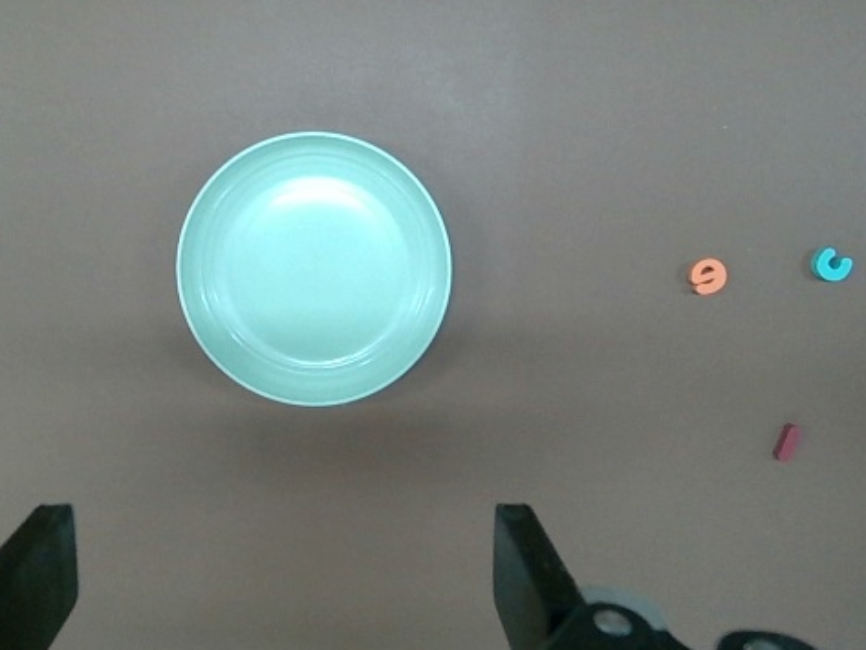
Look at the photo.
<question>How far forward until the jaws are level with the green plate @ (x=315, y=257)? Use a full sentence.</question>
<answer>The forward distance from the fingertips along the approach axis to the green plate @ (x=315, y=257) is 37.0 centimetres.</answer>
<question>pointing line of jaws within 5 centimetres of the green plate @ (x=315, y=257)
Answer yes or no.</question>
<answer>Yes.</answer>
